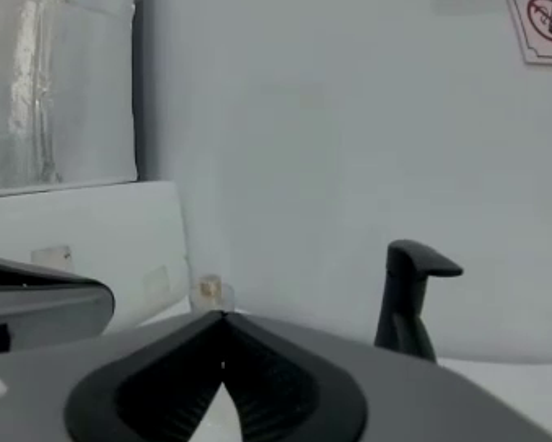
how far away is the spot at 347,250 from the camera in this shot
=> Depth: 33.4 centimeters.
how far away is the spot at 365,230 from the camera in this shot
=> Depth: 31.9 centimeters.
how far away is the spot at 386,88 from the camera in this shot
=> Depth: 27.3 centimeters.
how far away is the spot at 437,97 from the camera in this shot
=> Depth: 25.1 centimeters.
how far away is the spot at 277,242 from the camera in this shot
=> Depth: 37.7 centimeters.
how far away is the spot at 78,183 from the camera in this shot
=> Depth: 31.3 centimeters.
